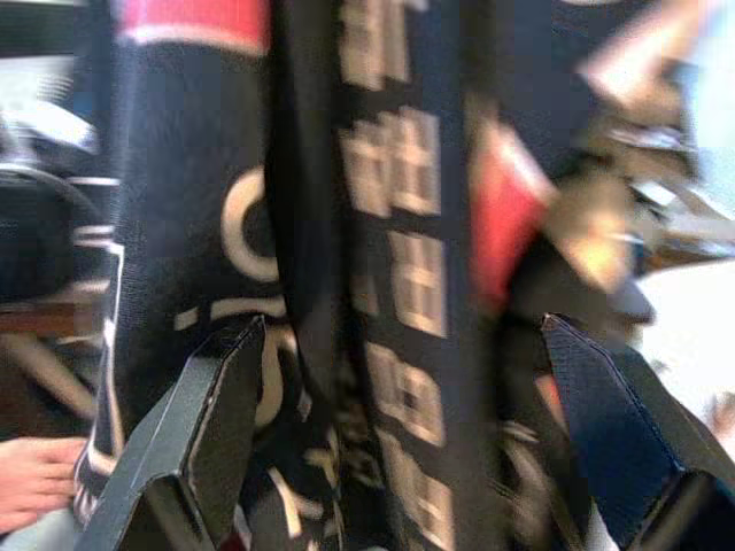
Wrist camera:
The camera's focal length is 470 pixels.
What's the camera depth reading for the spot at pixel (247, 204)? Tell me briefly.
That's 9.7 cm.
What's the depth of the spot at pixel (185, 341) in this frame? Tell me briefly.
Somewhere near 9.9 cm.
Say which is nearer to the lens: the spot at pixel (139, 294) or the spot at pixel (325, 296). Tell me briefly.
The spot at pixel (139, 294), I think.
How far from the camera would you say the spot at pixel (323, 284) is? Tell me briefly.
Approximately 12.3 cm.
